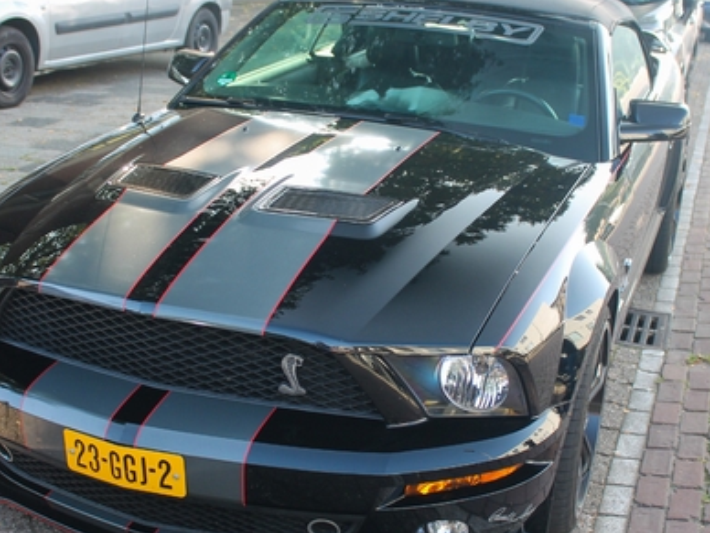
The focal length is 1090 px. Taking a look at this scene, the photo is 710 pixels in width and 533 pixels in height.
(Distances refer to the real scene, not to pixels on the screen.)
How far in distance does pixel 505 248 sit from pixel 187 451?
109cm

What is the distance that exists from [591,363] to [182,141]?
164 centimetres

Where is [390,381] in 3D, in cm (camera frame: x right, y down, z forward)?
(9, 29, 277)

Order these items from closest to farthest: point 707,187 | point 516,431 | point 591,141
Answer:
point 516,431, point 591,141, point 707,187

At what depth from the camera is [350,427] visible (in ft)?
9.13

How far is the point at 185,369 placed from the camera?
2.91m

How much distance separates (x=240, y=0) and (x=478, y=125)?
16.2 m

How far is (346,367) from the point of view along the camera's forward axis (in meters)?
2.77

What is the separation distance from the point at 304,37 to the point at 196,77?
50cm

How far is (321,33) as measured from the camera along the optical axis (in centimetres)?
460

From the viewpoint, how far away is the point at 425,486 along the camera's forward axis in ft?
9.01

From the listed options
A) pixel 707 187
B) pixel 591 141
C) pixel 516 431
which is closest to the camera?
pixel 516 431

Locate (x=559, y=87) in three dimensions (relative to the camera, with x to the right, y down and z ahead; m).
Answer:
(0.79, -0.69, 4.26)

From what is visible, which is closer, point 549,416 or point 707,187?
point 549,416

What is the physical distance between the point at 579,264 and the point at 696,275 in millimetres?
3373

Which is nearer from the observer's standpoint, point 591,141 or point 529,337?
point 529,337

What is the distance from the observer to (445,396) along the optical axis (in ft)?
9.14

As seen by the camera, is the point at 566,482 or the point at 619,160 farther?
the point at 619,160

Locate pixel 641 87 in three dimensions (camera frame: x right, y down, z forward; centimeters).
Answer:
(137, -86, 526)

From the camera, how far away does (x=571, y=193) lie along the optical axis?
362cm

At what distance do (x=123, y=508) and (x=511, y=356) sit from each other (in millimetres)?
1138

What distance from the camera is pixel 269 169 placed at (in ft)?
11.7

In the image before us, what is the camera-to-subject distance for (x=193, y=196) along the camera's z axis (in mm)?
3312
